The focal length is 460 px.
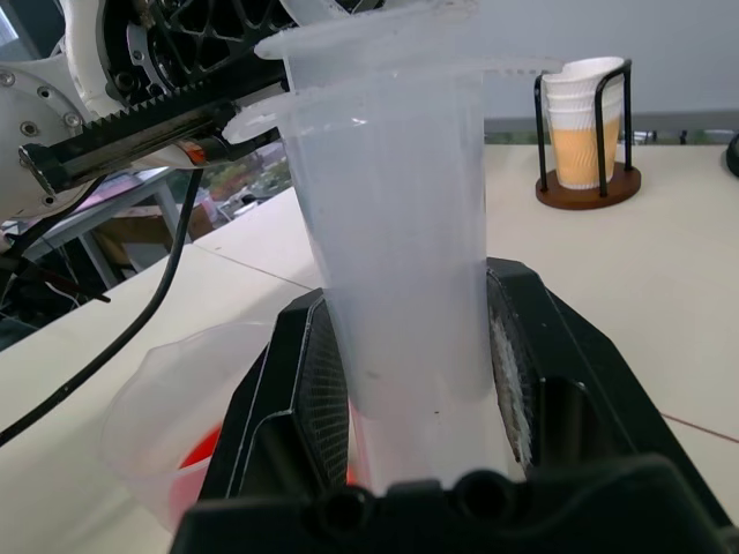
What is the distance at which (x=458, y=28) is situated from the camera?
72mm

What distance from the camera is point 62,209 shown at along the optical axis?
0.209m

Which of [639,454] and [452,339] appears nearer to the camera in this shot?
[639,454]

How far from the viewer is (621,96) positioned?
0.444 m

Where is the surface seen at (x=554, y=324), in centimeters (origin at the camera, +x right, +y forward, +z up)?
(2.9, 6.9, -0.7)

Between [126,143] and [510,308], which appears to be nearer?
[510,308]

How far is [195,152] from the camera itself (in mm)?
126

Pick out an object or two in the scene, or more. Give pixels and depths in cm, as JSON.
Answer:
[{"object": "syringe", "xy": [393, 231], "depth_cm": 7.9}]

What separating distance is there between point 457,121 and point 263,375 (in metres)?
0.052

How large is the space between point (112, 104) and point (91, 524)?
10.48 inches

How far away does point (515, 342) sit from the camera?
0.071m

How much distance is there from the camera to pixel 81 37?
120 mm

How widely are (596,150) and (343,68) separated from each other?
1.557 feet

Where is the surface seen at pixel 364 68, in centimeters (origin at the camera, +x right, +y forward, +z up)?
(0.0, 7.2, 3.3)

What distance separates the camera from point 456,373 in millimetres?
90

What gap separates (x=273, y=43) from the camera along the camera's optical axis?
0.255 feet

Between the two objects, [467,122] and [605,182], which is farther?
[605,182]

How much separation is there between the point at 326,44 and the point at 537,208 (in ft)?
1.551
